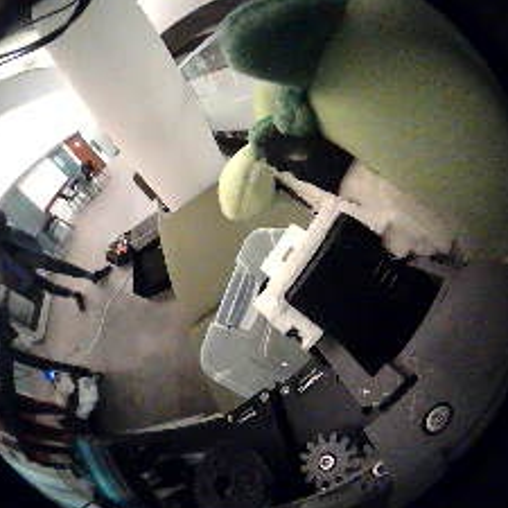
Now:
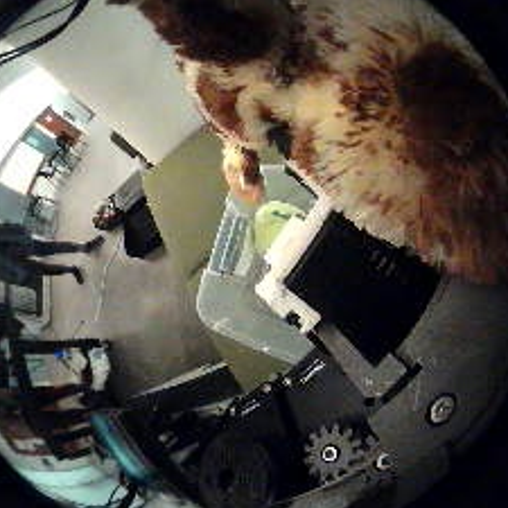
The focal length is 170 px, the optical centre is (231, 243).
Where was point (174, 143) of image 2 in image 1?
[192, 193]
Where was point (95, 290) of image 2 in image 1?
[96, 320]
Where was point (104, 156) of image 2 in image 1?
[125, 193]
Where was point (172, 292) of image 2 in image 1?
[174, 337]
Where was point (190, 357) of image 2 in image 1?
[185, 407]
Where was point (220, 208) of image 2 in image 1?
[231, 266]
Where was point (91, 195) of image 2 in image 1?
[107, 228]
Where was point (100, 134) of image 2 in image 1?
[123, 171]
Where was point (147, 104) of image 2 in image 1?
[171, 154]
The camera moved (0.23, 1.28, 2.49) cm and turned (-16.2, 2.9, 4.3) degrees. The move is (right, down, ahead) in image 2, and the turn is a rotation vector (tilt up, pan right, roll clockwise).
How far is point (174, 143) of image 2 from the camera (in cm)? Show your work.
Same point in image 1: (192, 193)
Lens distortion: too large to triangulate
Depth by eye ≈ 94.0 cm
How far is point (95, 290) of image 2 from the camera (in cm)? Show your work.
Same point in image 1: (96, 320)
Lens distortion: too large to triangulate
Depth by eye ≈ 139.1 cm
